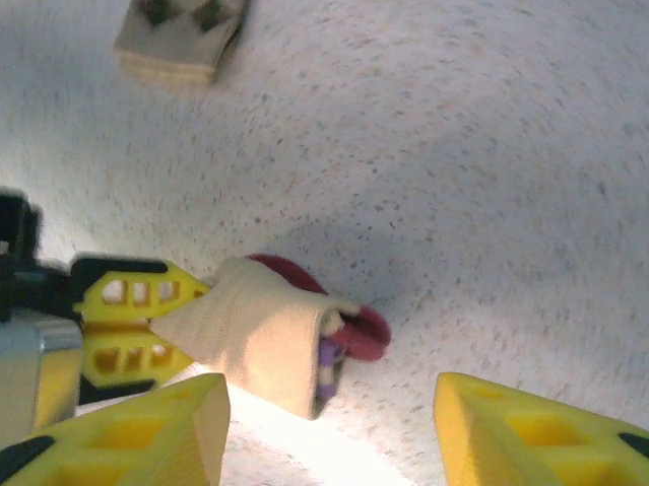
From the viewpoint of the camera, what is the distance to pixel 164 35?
24.8cm

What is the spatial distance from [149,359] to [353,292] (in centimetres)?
10.6

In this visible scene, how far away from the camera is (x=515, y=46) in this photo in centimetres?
21.1

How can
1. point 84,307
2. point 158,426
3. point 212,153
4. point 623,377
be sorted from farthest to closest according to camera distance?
point 212,153 > point 623,377 > point 84,307 > point 158,426

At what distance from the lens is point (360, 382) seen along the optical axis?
0.214 meters

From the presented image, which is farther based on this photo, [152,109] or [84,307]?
[152,109]

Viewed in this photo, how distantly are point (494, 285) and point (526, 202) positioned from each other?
0.046 m

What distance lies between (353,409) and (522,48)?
0.700 ft

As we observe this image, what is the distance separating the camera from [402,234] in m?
0.215

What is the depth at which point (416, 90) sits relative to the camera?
0.724 feet

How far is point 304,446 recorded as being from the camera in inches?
8.55

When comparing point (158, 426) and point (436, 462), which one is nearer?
point (158, 426)

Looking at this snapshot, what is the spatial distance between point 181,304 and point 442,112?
16.7 cm

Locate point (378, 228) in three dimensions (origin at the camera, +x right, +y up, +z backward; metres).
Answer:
(0.030, 0.008, -0.219)

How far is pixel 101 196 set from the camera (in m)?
0.261

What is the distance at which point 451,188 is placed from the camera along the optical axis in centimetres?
21.2

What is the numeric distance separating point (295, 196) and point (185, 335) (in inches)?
3.91

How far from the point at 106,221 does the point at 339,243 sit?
156mm

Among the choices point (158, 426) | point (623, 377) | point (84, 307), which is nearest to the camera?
point (158, 426)

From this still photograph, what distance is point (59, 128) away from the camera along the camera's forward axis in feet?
0.899

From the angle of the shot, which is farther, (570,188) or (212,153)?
(212,153)

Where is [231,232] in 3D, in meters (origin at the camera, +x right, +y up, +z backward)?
(-0.056, 0.006, -0.238)

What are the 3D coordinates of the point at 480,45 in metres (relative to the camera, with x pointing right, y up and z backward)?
(0.085, 0.108, -0.215)
